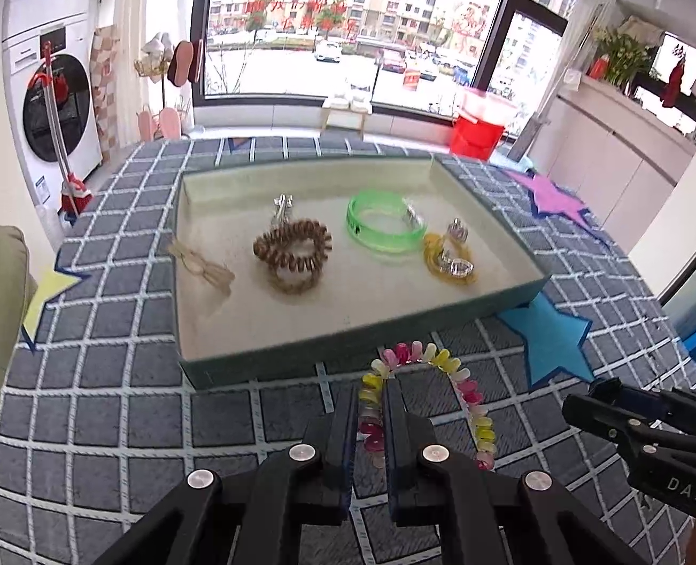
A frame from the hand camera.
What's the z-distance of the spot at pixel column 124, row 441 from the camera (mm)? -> approx. 144 millimeters
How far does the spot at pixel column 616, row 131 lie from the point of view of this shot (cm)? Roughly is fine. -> approx. 119 centimeters
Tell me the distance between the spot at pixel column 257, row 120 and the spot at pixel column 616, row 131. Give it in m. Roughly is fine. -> approx. 2.07 meters
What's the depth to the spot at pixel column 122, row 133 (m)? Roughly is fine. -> approx. 1.40 meters
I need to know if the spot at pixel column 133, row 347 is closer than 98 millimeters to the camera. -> no
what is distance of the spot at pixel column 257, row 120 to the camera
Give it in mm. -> approx. 1803 millimeters
